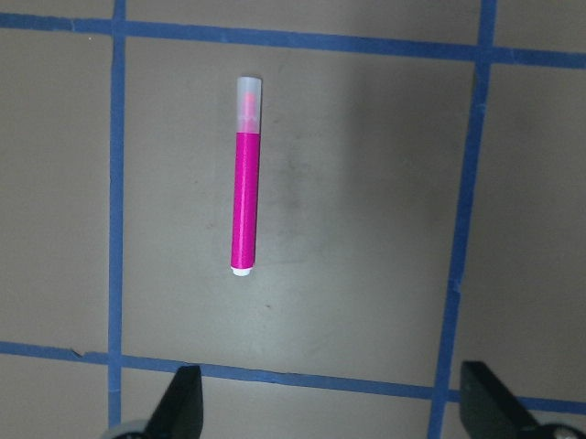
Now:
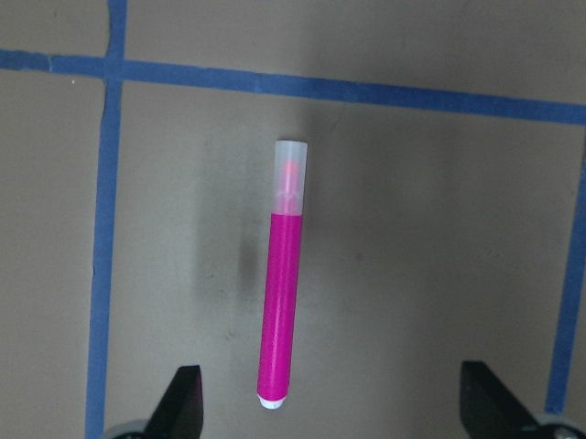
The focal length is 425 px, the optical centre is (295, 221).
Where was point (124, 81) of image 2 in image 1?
[127, 37]
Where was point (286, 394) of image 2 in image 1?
[252, 266]
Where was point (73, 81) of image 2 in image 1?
[90, 38]
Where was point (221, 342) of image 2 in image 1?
[204, 231]
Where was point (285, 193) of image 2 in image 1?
[245, 116]
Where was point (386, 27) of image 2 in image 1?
out of view
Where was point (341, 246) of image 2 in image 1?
[290, 158]
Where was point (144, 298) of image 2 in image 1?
[147, 199]
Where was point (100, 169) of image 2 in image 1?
[112, 103]
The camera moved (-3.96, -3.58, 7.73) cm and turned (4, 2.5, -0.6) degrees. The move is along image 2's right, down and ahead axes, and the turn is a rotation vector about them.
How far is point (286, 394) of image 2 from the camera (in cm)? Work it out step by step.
In image 1: (252, 266)
Lens distortion: small
Without the rotation = (252, 266) rotated by (-4, -2.5, 0.6) degrees = (232, 296)
Shift in y = 296 - 394 = -98 px
Pixels from centre = 296 - 221 = 75 px
Depth = (focal length · move down - pixels from centre · move ahead) / shift = (425 · (-3.58) - 75 · 7.73) / (-98) = (-1521.5 - 579.75) / (-98) = -2101.25 / (-98) = 21.4 cm
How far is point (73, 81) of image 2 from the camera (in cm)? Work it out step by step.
In image 1: (90, 38)
Lens distortion: small
Without the rotation = (90, 38) rotated by (-4, -2.5, 0.6) degrees = (74, 66)
Shift in y = 66 - 81 = -15 px
Pixels from centre = 66 - 221 = -155 px
Depth = (focal length · move down - pixels from centre · move ahead) / shift = (425 · (-3.58) - (-155) · 7.73) / (-15) = (-1521.5 - (-1198.15)) / (-15) = -323.35 / (-15) = 21.6 cm
